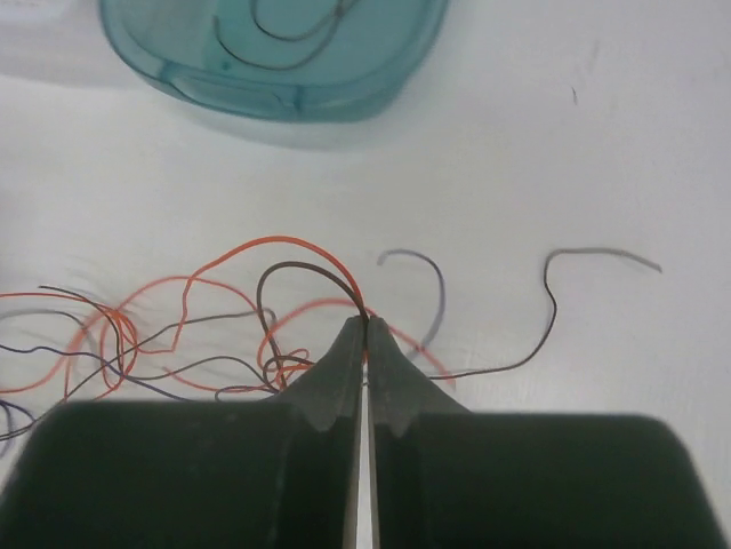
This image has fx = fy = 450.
Tell me how far into the scene pixel (223,374) sits, measured from the camera. A rough figure will do.

Estimated at 0.34 meters.

Pixel (384,46) is how far from the camera? A rough figure will do.

It's about 0.37 meters away.

Calculate the distance from pixel (283,175) to pixel (82,62). A rough figure will do.

About 0.23 meters.

Can you tell how far pixel (234,319) is from the camera? A rough figure will do.

Maybe 0.35 meters.

Say whether pixel (82,62) sits closer to the lens than pixel (530,136) does.

no

Using depth, how far is pixel (530,136) from pixel (234,319)? A rough figure will do.

The distance is about 0.27 meters.

Checking: how far is pixel (283,175) from my camera right now? A rough figure will do.

The camera is 0.37 meters from pixel (283,175).

